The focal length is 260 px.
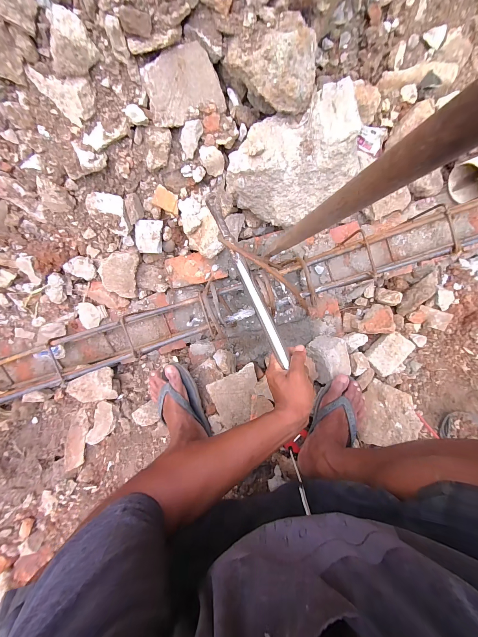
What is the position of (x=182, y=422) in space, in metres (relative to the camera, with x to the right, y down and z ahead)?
(-0.126, 0.231, 0.568)

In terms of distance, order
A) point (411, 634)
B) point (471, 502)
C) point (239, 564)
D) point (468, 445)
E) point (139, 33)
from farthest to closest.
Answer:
point (139, 33) > point (468, 445) > point (471, 502) > point (239, 564) > point (411, 634)

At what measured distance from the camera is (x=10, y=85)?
464 mm

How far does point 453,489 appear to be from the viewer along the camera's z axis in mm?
278

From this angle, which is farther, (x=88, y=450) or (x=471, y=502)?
(x=88, y=450)

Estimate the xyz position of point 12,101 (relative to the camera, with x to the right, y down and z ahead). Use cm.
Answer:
(-41.8, -40.1, 47.3)

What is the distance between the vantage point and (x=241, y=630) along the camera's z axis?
17.3 centimetres

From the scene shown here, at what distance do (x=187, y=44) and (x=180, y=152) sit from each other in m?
0.161

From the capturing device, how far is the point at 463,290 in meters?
0.632

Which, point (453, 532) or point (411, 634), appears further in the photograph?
point (453, 532)

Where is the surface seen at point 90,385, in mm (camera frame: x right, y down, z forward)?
(-380, 172, 656)

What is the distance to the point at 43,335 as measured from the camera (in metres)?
0.655

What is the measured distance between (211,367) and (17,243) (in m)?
0.524

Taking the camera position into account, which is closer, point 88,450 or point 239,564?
point 239,564

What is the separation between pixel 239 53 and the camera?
0.426 m

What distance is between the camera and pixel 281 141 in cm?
47.7

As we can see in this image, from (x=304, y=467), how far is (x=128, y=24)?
0.846 meters

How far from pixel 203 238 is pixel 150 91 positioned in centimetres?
27.1

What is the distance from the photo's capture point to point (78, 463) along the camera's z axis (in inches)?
24.73

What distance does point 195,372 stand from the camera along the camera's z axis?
2.138ft

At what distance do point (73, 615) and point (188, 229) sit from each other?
22.67 inches

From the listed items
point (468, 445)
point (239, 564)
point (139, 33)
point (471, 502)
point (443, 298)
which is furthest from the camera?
point (443, 298)

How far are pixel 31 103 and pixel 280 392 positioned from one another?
27.22 inches
